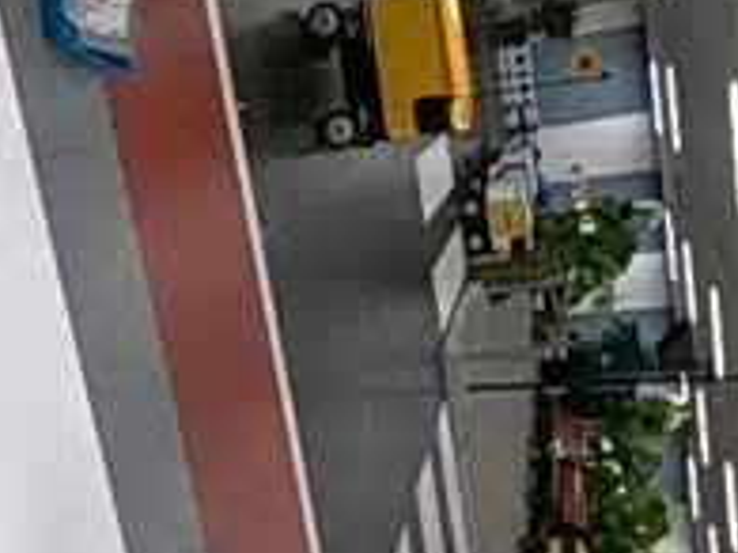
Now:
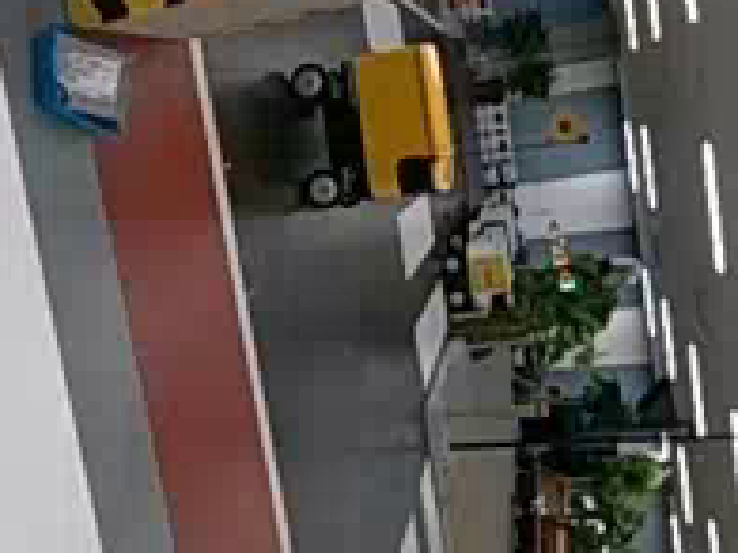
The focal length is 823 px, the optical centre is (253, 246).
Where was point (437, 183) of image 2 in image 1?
[455, 123]
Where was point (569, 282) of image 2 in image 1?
[590, 225]
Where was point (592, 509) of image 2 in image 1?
[609, 451]
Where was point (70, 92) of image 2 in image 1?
[79, 29]
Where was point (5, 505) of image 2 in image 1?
[4, 410]
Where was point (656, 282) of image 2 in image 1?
[679, 225]
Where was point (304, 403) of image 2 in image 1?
[320, 343]
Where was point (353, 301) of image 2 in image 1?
[370, 243]
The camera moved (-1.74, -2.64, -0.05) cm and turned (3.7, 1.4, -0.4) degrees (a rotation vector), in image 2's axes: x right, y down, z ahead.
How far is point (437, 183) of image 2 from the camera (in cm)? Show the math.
Same point in image 1: (455, 123)
Lens distortion: small
Corrected for the turn = (455, 123) rotated by (-3.7, -1.4, 0.4) degrees = (433, 179)
Disparity in x = 433 - 437 = -4 px, too small to triangulate
Depth ≈ 400.6 cm
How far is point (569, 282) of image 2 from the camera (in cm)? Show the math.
Same point in image 1: (590, 225)
Lens distortion: small
Corrected for the turn = (590, 225) rotated by (-3.7, -1.4, 0.4) degrees = (567, 280)
Disparity in x = 567 - 569 = -2 px, too small to triangulate
Depth ≈ 897.6 cm
